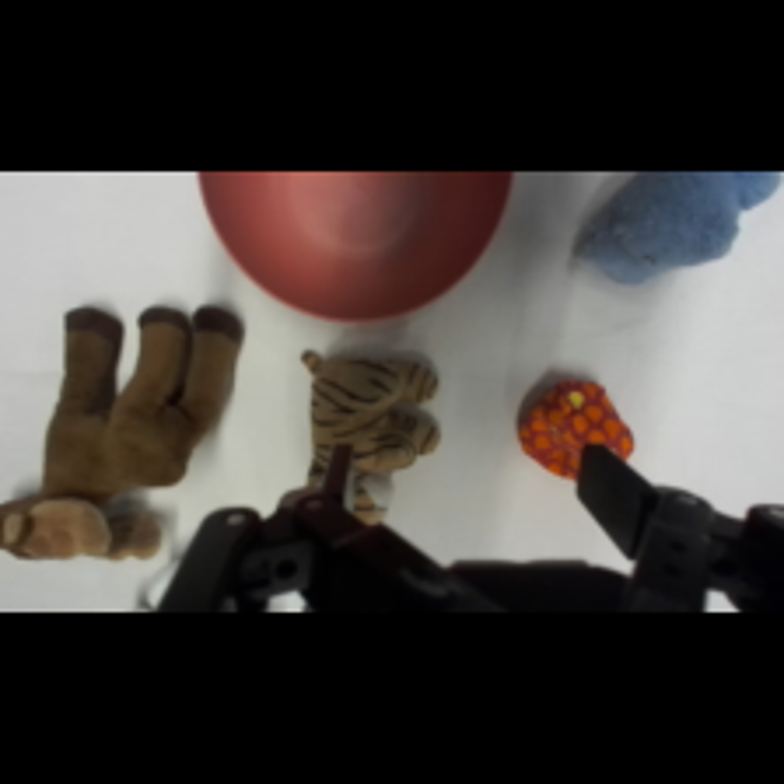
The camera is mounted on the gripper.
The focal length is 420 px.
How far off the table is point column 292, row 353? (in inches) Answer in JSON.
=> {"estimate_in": 0.0}
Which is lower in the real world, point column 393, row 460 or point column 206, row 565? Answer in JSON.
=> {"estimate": "point column 393, row 460"}
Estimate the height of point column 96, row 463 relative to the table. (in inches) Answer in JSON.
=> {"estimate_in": 2.0}
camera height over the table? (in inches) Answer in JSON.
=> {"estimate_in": 12.7}
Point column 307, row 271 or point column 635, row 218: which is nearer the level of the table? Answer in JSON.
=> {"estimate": "point column 307, row 271"}
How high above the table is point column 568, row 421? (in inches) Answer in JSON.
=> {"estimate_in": 1.8}
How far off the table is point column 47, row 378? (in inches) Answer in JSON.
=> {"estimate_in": 0.0}
